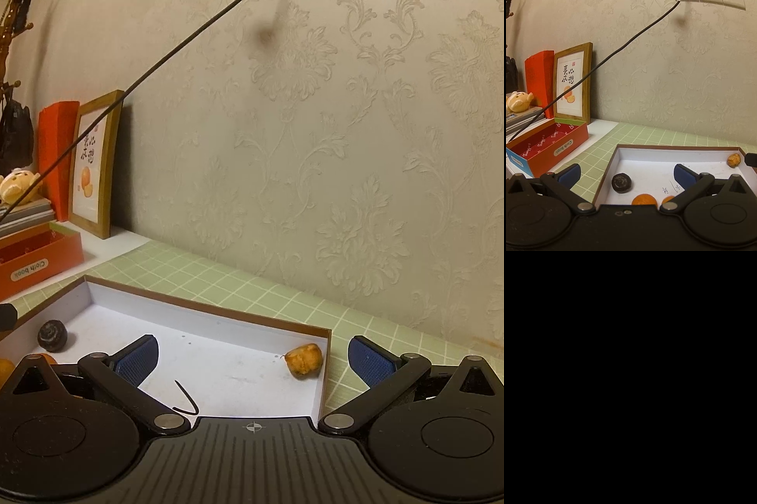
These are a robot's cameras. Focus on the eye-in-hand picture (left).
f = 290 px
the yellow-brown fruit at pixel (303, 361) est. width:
3.6 centimeters
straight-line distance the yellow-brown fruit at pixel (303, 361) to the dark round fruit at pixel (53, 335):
27.9 centimeters
